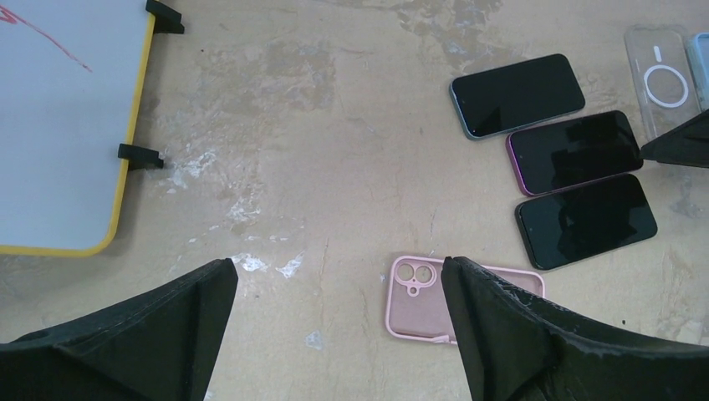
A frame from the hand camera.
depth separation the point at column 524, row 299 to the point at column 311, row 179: 261 mm
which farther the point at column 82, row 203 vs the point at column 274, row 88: the point at column 274, row 88
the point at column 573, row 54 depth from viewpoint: 410 mm
